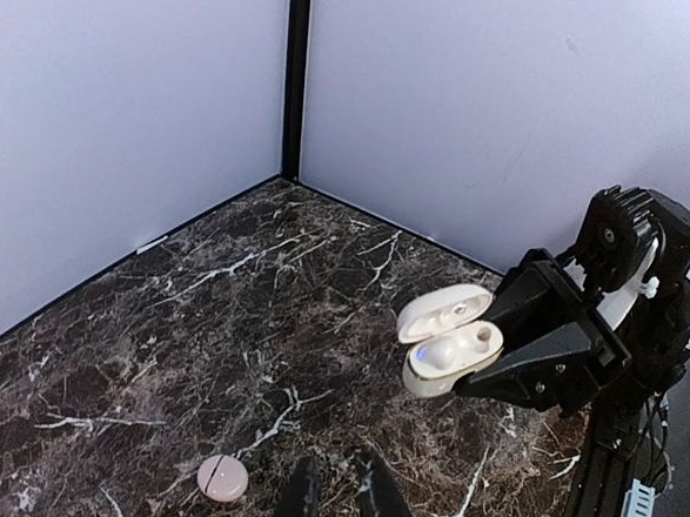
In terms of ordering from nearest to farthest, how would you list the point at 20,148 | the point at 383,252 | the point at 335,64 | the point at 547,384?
the point at 547,384, the point at 20,148, the point at 383,252, the point at 335,64

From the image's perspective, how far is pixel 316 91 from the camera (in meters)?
0.793

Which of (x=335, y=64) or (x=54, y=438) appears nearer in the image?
(x=54, y=438)

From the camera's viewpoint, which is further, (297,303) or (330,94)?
(330,94)

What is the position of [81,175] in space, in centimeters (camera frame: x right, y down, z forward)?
(-38.2, -12.1, 49.1)

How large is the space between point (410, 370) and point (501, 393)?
6.1cm

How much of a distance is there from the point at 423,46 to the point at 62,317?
71.8 centimetres

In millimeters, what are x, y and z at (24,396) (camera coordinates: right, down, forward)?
(-396, 173, 368)

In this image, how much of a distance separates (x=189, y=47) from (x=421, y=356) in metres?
0.607

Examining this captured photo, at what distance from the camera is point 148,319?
1.645 feet

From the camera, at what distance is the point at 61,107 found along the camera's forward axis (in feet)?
1.376

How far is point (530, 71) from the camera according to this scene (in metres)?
0.540

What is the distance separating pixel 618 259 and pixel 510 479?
32.5 centimetres

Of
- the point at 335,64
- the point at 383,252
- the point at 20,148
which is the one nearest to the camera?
the point at 20,148

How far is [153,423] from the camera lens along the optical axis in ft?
1.264

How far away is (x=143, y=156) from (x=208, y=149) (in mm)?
139

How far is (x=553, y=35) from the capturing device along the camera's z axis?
48.9 cm

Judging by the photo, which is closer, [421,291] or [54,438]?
[54,438]

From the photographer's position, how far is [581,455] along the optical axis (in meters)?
0.398

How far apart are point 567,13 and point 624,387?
1.747ft

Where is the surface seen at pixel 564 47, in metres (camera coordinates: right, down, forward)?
(0.333, -0.315, 0.488)

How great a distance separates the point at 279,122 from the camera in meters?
0.821

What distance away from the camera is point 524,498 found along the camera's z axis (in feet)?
1.170
